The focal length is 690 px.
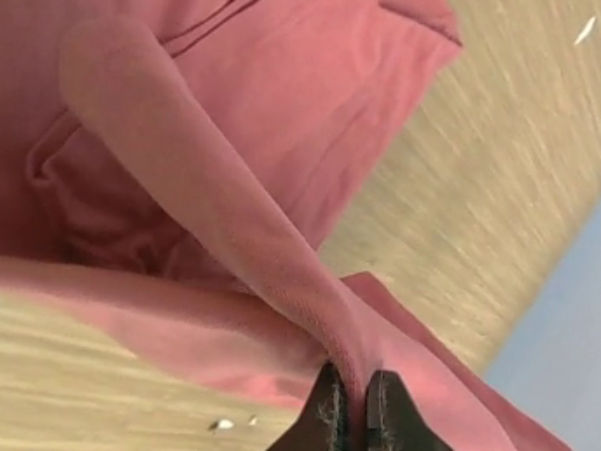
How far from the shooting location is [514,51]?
20.00 inches

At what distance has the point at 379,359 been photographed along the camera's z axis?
0.156 m

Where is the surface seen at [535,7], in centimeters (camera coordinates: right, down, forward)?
(17.2, -15.9, 50.1)

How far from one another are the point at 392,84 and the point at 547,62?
8.52 inches

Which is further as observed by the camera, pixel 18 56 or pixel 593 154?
pixel 593 154

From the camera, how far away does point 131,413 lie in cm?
40.3

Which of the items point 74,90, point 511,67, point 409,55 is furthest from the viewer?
point 511,67

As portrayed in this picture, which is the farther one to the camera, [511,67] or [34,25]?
[511,67]

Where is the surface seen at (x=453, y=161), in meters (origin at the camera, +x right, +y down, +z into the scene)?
(0.117, -0.048, 0.523)

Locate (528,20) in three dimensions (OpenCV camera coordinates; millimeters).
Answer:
(168, -150, 502)

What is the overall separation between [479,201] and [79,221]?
37.8 cm

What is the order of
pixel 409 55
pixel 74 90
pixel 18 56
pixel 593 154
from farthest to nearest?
1. pixel 593 154
2. pixel 409 55
3. pixel 18 56
4. pixel 74 90

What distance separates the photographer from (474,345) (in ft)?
2.444

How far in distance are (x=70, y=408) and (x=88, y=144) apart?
15.5cm

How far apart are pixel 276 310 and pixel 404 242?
0.371 metres

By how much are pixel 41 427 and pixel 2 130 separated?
165 mm

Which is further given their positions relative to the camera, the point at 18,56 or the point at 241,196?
the point at 18,56

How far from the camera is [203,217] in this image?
0.177 meters

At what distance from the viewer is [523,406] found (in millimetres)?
802

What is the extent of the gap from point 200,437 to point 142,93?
12.32 inches

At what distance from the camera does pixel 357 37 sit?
14.69 inches

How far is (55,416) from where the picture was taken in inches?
14.27

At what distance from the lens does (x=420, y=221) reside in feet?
1.737
